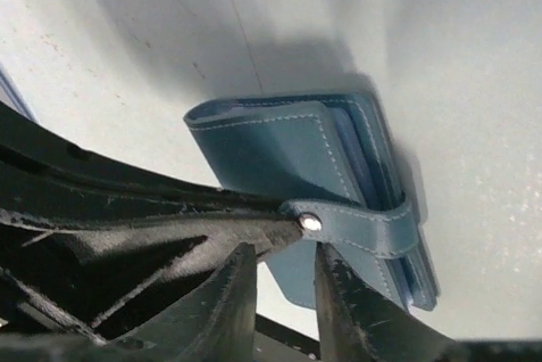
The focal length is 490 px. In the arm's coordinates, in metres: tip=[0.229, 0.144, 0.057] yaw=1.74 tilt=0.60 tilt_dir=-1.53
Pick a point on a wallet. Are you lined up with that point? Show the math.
Wallet: at (294, 147)
Spot straight below the gripper: (336, 190)
Offset right in the image ≈ -0.017 m
Offset up in the image ≈ 0.012 m
Image right, in the arm's axes = (cos(yaw), sin(yaw)) = (cos(1.74), sin(1.74)) = (-0.168, 0.986)
Image up, in the arm's axes = (-sin(yaw), cos(yaw)) = (-0.986, -0.168)
Move = offset right × image right + offset up × image up = -0.017 × (-0.168, 0.986) + 0.012 × (-0.986, -0.168) = (-0.009, -0.019) m
Target = tip + move = (0.229, 0.144) + (-0.009, -0.019) = (0.220, 0.125) m
Distance to move = √((-0.009)² + (-0.019)²) = 0.021 m
Lined up (within 0.02 m)? 0.021 ≥ 0.02, so no
